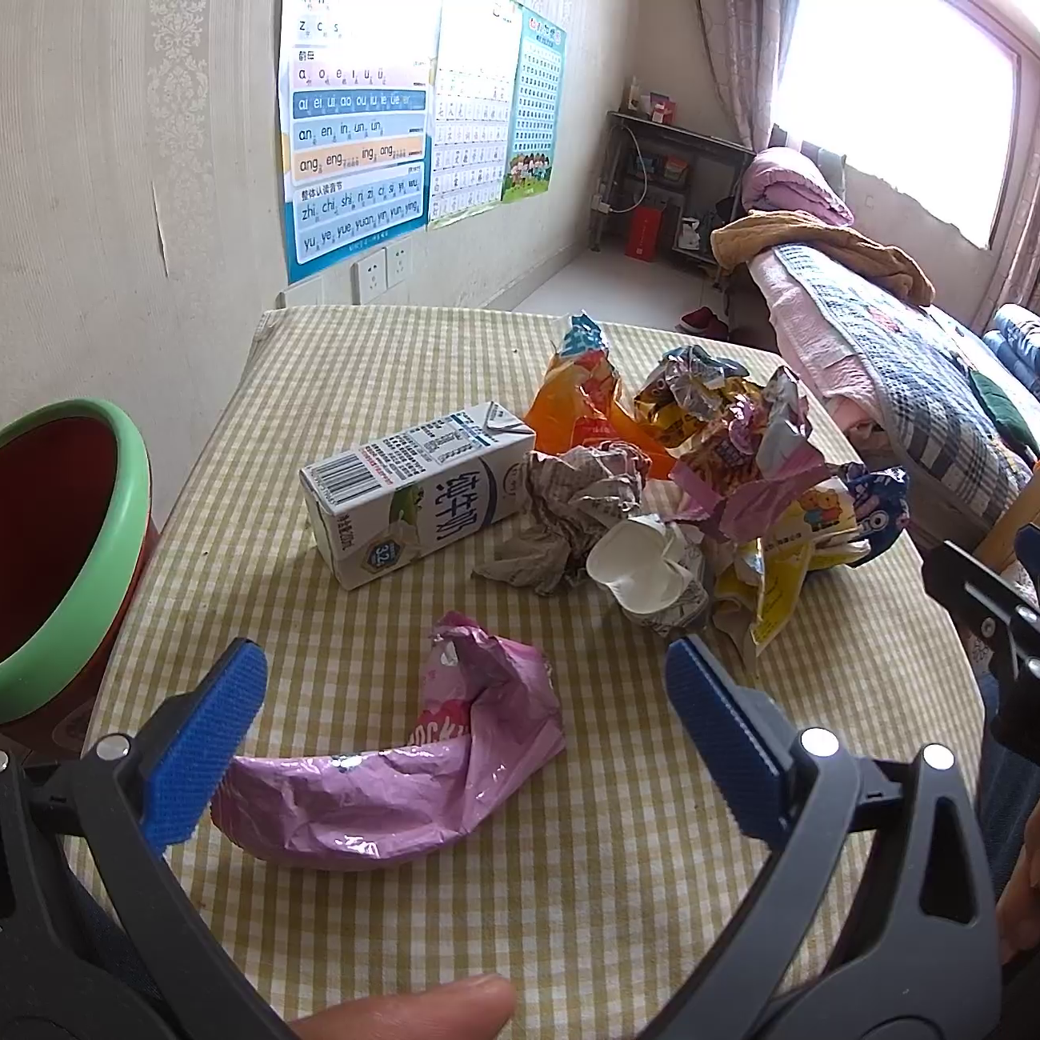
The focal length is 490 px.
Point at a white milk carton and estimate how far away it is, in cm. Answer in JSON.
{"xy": [393, 500], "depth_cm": 20.8}
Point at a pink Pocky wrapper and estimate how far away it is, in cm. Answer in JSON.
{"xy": [486, 727], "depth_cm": 16.5}
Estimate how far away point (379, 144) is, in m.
0.65
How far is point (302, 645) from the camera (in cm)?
20.8
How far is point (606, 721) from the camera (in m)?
0.19
